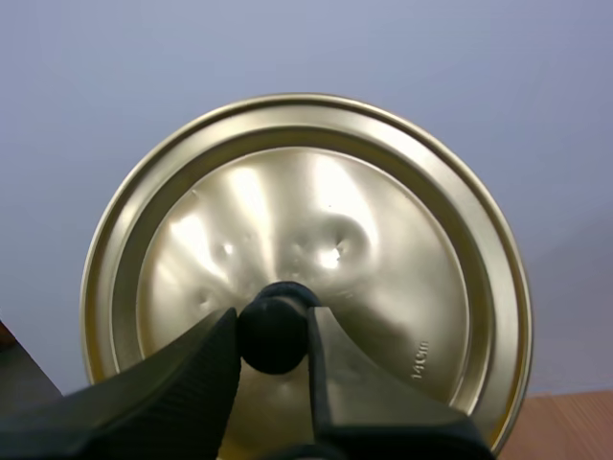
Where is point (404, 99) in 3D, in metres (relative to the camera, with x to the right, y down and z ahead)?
(0.085, -0.121, 0.345)

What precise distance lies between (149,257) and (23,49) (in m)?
0.279

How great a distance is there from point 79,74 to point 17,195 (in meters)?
0.154

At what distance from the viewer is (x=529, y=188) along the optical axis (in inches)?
15.35

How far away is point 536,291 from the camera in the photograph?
1.491ft

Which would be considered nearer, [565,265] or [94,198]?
[94,198]

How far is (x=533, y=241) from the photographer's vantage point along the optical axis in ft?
1.382

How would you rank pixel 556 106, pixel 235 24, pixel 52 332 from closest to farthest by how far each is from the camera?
pixel 235 24 < pixel 556 106 < pixel 52 332

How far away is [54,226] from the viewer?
1.313 ft

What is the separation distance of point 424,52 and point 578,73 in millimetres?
144

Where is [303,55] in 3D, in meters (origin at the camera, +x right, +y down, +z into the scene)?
(-0.009, -0.152, 0.323)

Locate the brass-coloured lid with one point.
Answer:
(384, 248)

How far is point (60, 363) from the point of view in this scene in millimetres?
519

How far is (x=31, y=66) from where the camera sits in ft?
1.054

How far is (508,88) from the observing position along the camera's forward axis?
1.123 ft

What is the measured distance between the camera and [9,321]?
1.554 feet

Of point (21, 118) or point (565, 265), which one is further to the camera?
point (565, 265)

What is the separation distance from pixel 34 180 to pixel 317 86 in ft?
0.982
